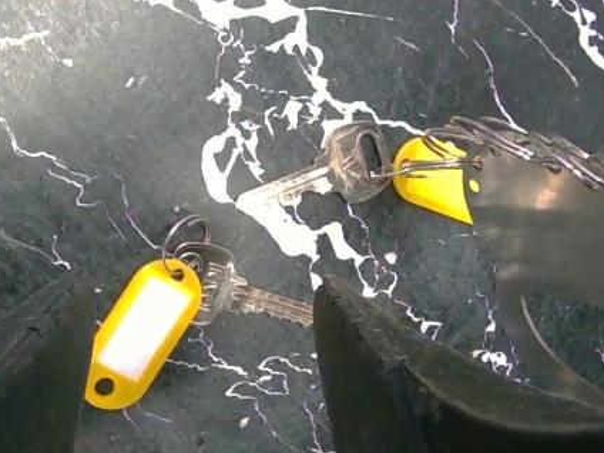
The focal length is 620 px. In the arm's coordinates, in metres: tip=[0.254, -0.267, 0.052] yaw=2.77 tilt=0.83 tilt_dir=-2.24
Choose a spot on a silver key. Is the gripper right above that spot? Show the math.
Silver key: at (341, 174)
Where the gripper would land: (167, 260)
Gap right in the image ≈ 0.057 m
Gap up in the image ≈ 0.024 m
Image right, in the arm's axes = (cos(yaw), sin(yaw)) = (cos(2.77), sin(2.77)) = (-0.932, 0.363)
Image up, in the arm's axes = (-sin(yaw), cos(yaw)) = (-0.363, -0.932)
Move = gap right · image right + gap up · image up = 0.057 · (-0.932, 0.363) + 0.024 · (-0.363, -0.932) = (-0.062, -0.002) m
Goal = tip + move = (0.254, -0.267) + (-0.062, -0.002) = (0.192, -0.269) m
Distance to move = √((-0.062)² + (-0.002)²) = 0.062 m
Lined up (within 0.02 m)? 0.062 ≥ 0.02, so no
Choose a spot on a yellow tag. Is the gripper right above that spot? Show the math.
Yellow tag: at (144, 325)
Where the gripper would land: (167, 260)
Gap right in the image ≈ -0.007 m
Gap up in the image ≈ -0.018 m
Image right, in the arm's axes = (cos(yaw), sin(yaw)) = (cos(2.77), sin(2.77)) = (-0.932, 0.363)
Image up, in the arm's axes = (-sin(yaw), cos(yaw)) = (-0.363, -0.932)
Move = gap right · image right + gap up · image up = -0.007 · (-0.932, 0.363) + (-0.018) · (-0.363, -0.932) = (0.013, 0.014) m
Goal = tip + move = (0.254, -0.267) + (0.013, 0.014) = (0.267, -0.253) m
Distance to move = √(0.013² + 0.014²) = 0.019 m
Lined up (within 0.02 m)? 0.019 < 0.02, so yes
